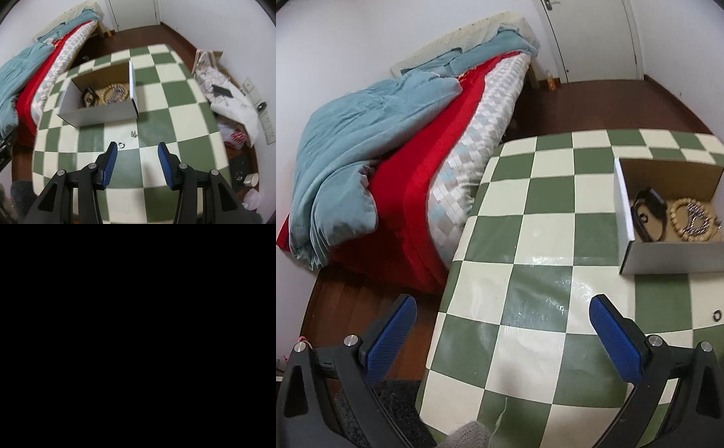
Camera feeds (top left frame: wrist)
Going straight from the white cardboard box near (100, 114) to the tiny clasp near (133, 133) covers 8.0 centimeters.
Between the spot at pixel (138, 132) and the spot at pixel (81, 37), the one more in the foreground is the spot at pixel (138, 132).
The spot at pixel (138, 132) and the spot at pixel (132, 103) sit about 6.7 centimeters from each other.
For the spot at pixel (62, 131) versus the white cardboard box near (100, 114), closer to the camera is the white cardboard box near (100, 114).
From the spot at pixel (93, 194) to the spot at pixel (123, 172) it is 16.4 centimeters.
